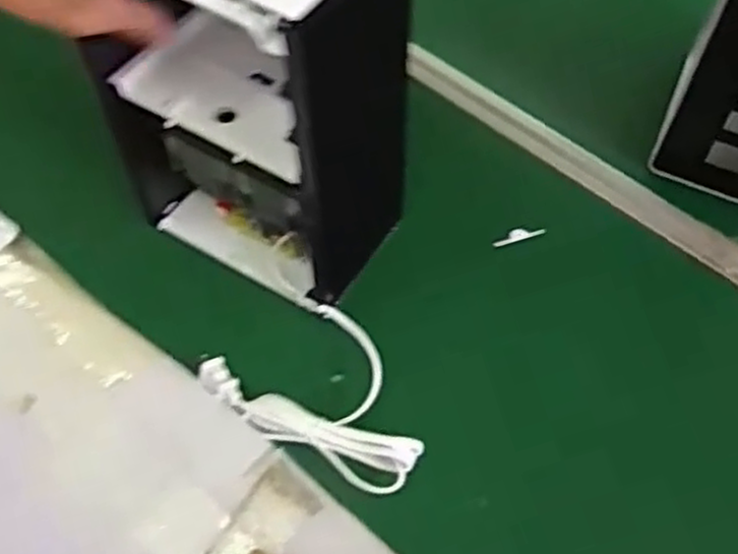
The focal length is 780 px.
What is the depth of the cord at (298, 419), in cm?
64.7
